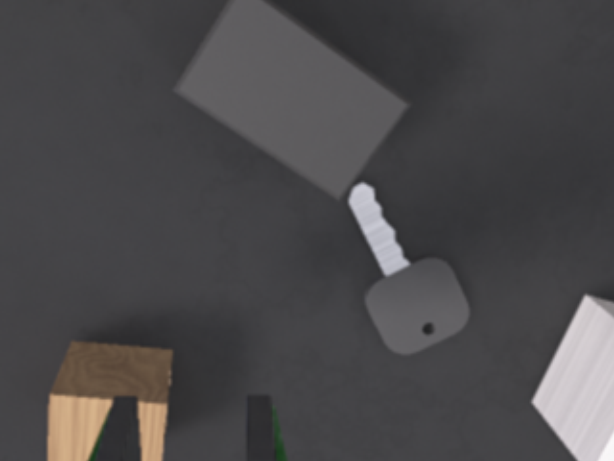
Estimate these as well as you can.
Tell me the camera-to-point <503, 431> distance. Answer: ~9.1 inches
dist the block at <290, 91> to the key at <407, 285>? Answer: ~3.0 inches
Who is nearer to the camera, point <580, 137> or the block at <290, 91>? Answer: The block at <290, 91>
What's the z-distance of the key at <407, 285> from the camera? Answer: ~8.1 inches
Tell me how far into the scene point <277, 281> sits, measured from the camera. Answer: ~8.1 inches
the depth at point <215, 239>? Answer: ~7.8 inches
